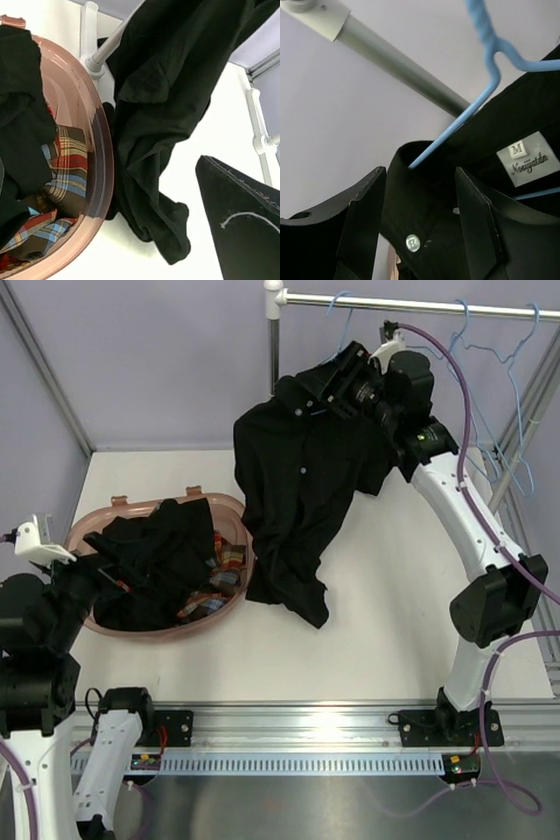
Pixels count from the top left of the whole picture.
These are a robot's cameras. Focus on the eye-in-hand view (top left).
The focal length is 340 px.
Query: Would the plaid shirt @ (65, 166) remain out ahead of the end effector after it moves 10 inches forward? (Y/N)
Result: N.
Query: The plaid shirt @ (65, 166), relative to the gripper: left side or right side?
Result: left
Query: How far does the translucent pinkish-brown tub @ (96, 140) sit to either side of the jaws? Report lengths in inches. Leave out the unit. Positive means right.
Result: -0.5
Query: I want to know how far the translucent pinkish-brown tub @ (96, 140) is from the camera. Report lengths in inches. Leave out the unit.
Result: 19.3
